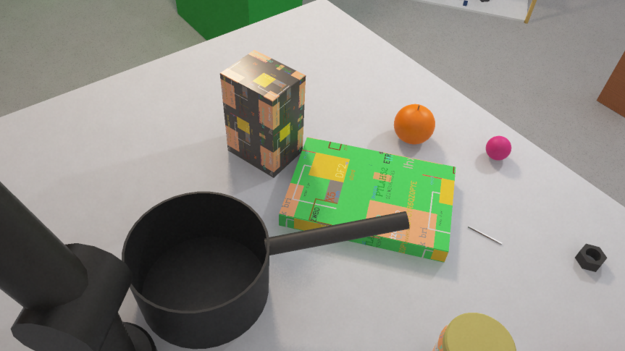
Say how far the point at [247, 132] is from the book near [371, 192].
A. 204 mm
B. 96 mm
A.
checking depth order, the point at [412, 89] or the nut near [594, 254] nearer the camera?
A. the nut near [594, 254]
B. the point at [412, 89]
A.
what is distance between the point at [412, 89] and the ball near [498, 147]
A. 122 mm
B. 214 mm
B.
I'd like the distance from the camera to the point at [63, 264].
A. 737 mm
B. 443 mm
B.
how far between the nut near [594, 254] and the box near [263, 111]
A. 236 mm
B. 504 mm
B.
